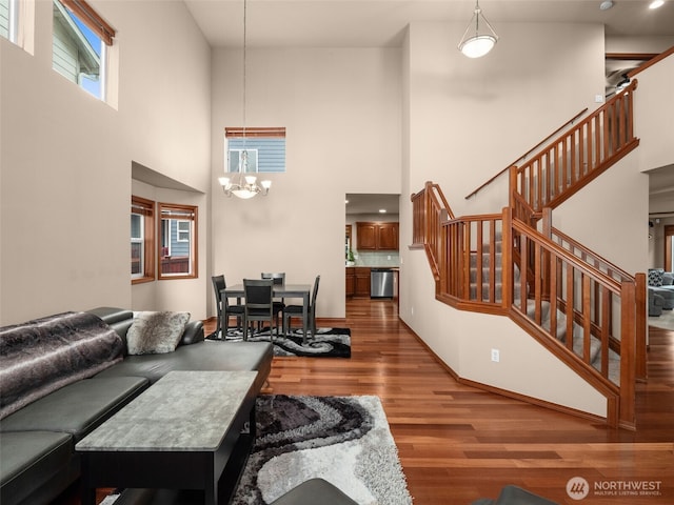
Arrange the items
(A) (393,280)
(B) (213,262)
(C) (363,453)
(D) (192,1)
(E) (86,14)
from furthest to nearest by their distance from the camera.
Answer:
1. (A) (393,280)
2. (B) (213,262)
3. (D) (192,1)
4. (E) (86,14)
5. (C) (363,453)

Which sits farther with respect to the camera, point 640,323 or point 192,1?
point 192,1

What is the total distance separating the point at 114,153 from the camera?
11.2ft

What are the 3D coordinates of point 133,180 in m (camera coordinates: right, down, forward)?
(-2.92, -1.04, 4.77)

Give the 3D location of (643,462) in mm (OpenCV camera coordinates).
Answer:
(1883, 1289, 2041)

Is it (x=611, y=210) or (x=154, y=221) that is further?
(x=154, y=221)

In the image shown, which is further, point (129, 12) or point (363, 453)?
point (129, 12)

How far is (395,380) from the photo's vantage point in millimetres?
3357

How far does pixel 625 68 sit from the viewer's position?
6270 mm

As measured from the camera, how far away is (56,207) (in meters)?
2.65

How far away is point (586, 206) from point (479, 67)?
287cm

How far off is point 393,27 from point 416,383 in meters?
5.57

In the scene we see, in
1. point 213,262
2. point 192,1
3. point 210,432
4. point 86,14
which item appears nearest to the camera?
point 210,432

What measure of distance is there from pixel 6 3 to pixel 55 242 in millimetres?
1705

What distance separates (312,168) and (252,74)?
2.09 metres

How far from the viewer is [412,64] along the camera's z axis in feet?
18.0

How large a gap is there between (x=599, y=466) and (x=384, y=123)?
221 inches

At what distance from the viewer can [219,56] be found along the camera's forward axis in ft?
20.4

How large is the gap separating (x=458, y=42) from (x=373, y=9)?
1491mm

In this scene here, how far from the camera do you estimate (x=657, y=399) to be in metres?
2.94

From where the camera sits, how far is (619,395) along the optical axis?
8.09 feet

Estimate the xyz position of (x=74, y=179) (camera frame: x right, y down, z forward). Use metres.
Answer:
(-2.25, -0.63, 2.85)

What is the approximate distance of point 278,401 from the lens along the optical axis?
2803 mm
